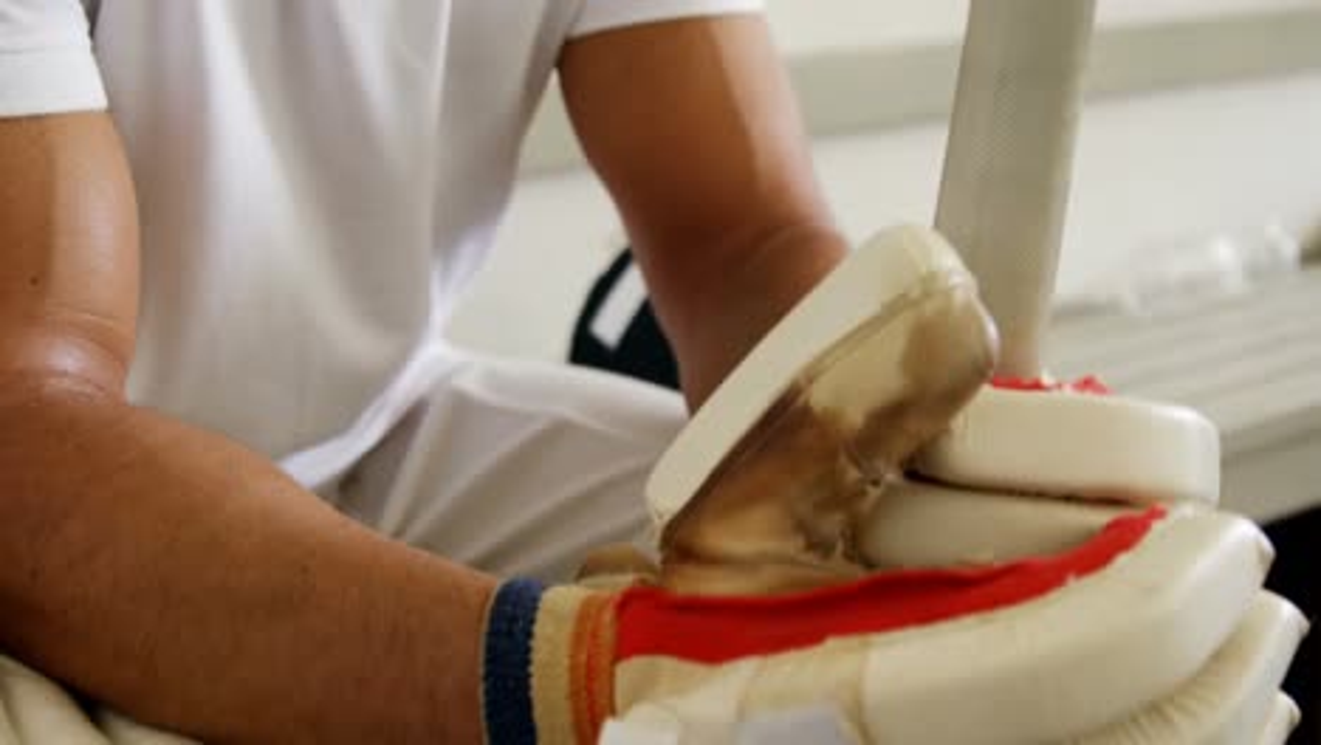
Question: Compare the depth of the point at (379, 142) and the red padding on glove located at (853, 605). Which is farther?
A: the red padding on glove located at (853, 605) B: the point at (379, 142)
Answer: B

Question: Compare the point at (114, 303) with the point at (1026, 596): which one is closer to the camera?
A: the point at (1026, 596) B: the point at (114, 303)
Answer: A

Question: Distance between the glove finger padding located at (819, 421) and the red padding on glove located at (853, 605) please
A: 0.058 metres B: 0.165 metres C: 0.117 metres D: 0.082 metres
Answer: A

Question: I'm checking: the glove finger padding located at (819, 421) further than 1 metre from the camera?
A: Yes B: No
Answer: B

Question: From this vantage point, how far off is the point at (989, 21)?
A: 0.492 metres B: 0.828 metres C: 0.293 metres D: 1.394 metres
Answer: B

